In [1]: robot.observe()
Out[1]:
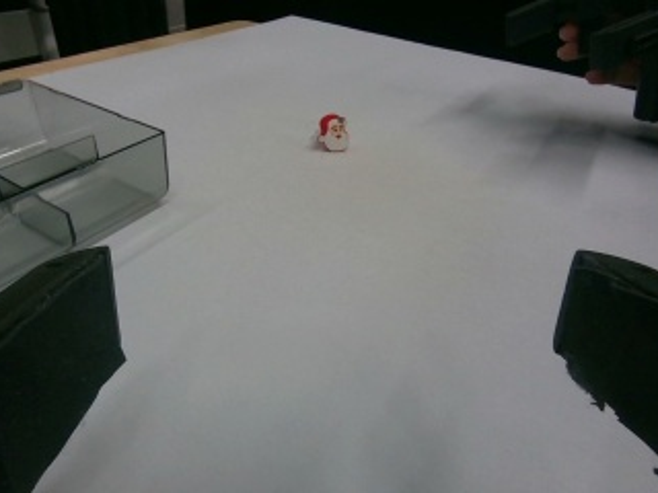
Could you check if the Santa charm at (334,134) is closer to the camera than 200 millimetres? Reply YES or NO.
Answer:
NO.
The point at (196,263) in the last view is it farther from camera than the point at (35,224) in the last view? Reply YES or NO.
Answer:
YES.
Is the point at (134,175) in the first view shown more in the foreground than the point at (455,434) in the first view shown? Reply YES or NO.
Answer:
NO.
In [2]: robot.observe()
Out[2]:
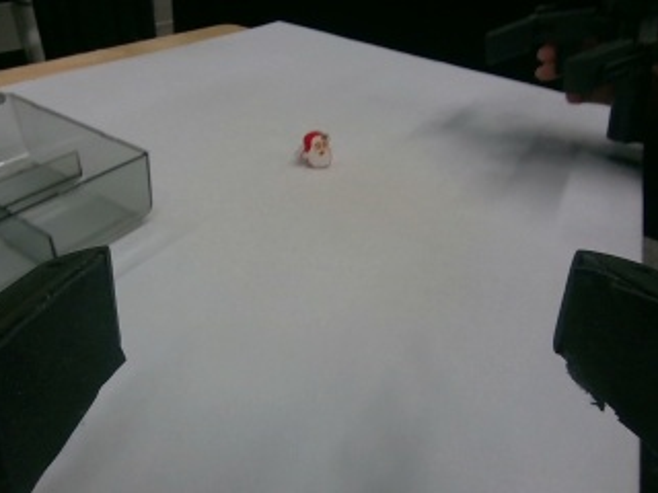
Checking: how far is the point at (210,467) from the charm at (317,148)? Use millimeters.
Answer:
Approx. 230 millimetres.
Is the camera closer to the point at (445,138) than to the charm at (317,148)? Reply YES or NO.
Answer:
NO.
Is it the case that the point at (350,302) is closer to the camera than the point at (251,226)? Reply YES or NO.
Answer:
YES.
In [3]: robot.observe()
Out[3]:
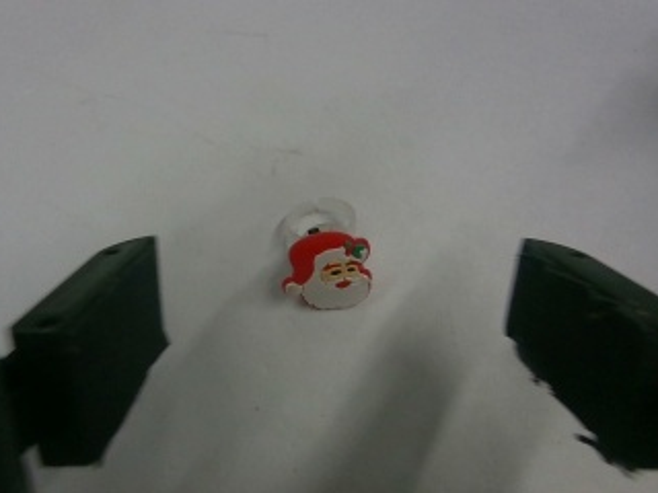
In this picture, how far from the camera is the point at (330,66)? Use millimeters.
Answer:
Approx. 171 millimetres.
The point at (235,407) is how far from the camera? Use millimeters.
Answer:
Approx. 107 millimetres.
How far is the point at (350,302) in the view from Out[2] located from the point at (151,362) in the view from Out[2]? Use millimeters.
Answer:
Approx. 99 millimetres.
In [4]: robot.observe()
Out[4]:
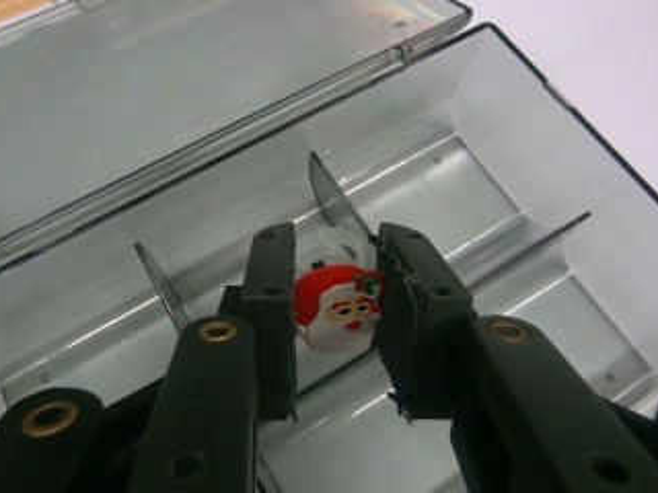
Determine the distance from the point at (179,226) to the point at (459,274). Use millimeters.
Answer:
Approx. 92 millimetres.
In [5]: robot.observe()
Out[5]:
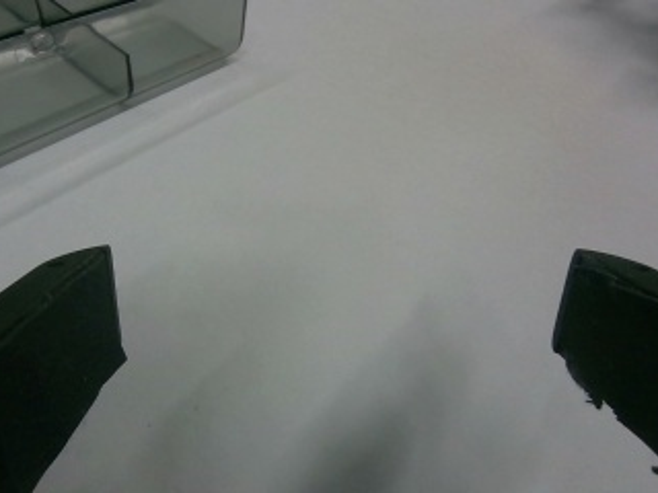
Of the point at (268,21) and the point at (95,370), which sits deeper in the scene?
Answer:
The point at (268,21).
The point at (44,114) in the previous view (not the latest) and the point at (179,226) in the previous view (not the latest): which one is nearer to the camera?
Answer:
The point at (179,226) in the previous view (not the latest).
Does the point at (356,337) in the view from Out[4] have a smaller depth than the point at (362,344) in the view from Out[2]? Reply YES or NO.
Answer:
YES.
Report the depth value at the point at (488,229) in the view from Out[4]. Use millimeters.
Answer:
Approx. 160 millimetres.
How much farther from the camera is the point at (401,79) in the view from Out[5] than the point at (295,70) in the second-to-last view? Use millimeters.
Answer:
60 millimetres.
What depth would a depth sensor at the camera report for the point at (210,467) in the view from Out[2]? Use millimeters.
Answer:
Approx. 152 millimetres.
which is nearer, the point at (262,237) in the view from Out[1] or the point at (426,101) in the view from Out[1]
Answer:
The point at (262,237) in the view from Out[1].
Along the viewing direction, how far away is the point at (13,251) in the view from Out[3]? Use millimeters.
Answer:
Approx. 118 millimetres.
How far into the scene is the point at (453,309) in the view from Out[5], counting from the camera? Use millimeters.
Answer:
Approx. 156 millimetres.
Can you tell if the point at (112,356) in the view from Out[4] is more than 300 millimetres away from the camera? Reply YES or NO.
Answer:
NO.
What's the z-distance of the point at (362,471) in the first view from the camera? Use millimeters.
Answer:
Approx. 147 millimetres.
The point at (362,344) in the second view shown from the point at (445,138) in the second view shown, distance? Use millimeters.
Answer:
Approx. 262 millimetres.
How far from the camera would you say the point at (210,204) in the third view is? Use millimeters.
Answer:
Approx. 134 millimetres.
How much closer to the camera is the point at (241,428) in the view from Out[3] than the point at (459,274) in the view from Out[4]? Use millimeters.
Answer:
48 millimetres.
